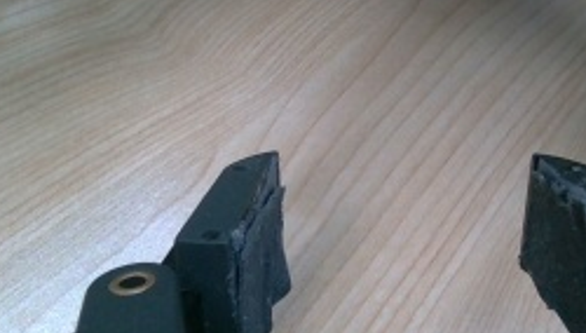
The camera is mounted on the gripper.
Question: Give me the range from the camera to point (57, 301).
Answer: That's 13.1 centimetres.

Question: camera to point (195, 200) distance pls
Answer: Maybe 15.0 centimetres.

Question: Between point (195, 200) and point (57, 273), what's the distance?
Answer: It's about 3.9 centimetres.

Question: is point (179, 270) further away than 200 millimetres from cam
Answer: no

